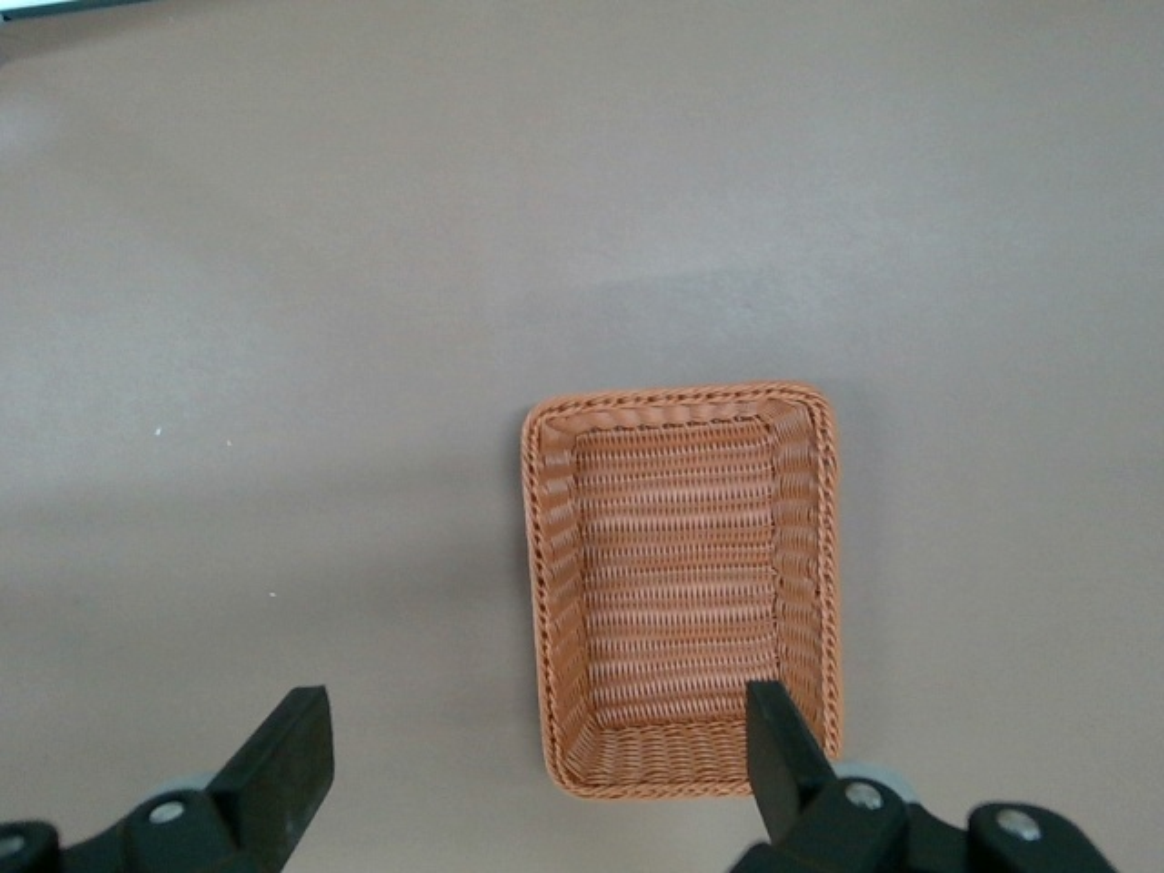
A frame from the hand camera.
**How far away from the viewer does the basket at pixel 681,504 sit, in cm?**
It's about 61.4cm away.

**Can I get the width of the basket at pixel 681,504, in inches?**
Close to 9.6in.

